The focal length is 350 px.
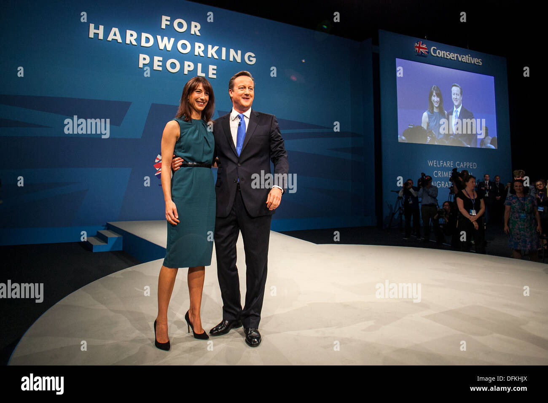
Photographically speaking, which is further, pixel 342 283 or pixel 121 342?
pixel 342 283

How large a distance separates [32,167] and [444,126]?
917 centimetres

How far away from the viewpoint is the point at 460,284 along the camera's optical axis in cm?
247

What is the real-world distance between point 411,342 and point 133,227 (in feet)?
15.4

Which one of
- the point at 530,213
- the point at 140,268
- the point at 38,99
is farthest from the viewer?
the point at 38,99

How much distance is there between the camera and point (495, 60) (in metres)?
10.1

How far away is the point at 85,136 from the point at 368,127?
6079 mm

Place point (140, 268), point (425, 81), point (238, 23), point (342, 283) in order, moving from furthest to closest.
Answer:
1. point (425, 81)
2. point (238, 23)
3. point (140, 268)
4. point (342, 283)

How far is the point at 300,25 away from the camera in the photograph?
8.01 meters

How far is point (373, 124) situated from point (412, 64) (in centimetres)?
191

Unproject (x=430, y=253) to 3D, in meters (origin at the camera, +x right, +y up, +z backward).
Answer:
(1.68, -0.55, -3.71)

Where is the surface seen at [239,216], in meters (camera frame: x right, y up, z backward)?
(-0.16, -0.07, -1.66)

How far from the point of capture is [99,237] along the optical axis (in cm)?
554

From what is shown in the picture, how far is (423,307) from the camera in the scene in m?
1.98

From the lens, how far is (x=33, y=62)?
5.43m

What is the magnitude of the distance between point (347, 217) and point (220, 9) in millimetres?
5156

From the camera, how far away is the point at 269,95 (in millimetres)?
7285

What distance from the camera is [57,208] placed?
18.3ft

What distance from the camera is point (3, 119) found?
17.2ft

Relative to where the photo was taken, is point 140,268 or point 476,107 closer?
point 140,268

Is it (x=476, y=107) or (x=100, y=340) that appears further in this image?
(x=476, y=107)

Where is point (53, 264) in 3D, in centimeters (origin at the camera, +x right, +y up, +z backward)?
(-260, -74, -408)

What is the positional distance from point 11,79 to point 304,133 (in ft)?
17.2
